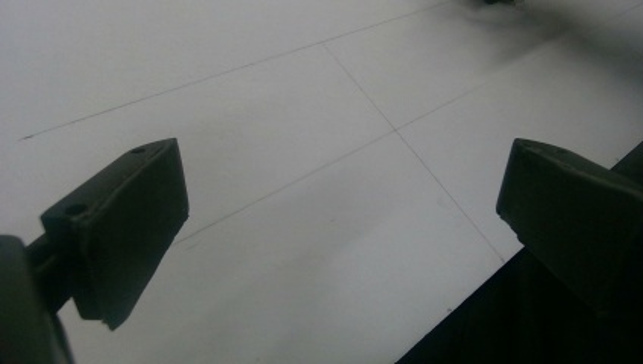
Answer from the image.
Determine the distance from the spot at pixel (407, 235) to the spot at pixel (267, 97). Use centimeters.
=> 12.6
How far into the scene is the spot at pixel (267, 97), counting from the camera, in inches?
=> 8.6
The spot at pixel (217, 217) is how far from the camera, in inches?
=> 6.9
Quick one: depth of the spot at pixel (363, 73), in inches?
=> 9.7
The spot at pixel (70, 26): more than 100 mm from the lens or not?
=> yes
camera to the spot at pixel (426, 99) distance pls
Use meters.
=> 0.248
